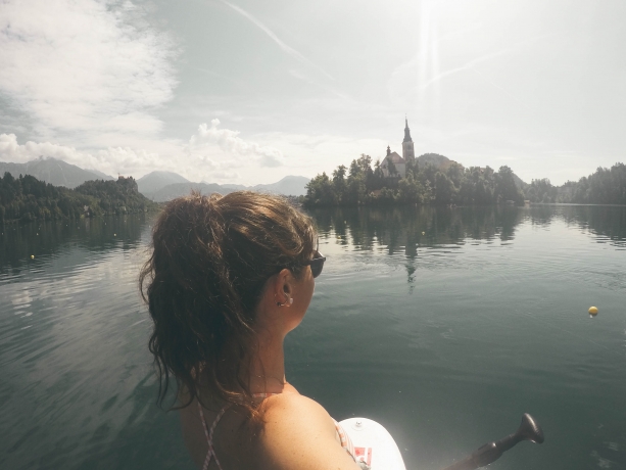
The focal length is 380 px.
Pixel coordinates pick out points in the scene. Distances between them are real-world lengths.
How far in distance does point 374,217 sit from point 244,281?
196ft

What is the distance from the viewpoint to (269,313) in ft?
5.19

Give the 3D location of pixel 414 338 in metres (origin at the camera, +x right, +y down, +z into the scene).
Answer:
(2.50, 2.56, 9.38)

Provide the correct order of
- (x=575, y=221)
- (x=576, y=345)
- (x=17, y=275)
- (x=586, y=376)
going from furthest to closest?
(x=575, y=221) → (x=17, y=275) → (x=576, y=345) → (x=586, y=376)

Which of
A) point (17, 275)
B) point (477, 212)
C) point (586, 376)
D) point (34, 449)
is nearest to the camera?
point (34, 449)

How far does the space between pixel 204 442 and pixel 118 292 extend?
15471 mm

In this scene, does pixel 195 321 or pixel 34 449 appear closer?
pixel 195 321

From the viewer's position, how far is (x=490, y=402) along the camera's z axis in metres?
6.55

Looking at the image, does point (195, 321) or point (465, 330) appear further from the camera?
point (465, 330)

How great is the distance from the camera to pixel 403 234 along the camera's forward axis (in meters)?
32.7

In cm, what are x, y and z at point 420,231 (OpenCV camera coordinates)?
(986, -33, 3491)

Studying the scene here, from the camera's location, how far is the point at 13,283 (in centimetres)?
1769

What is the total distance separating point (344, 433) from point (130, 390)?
711cm

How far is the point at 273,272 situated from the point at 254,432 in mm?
591

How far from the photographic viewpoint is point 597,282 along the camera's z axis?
14477 mm

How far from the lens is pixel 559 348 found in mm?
8516

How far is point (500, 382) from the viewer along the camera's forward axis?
7.14m

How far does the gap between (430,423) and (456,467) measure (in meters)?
2.65

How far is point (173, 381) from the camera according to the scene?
8320mm

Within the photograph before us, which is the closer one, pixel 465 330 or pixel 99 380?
pixel 99 380

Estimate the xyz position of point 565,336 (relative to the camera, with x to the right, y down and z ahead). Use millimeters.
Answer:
(6138, 2473, 9242)

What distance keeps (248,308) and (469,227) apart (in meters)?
40.6

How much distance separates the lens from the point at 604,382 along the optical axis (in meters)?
7.07
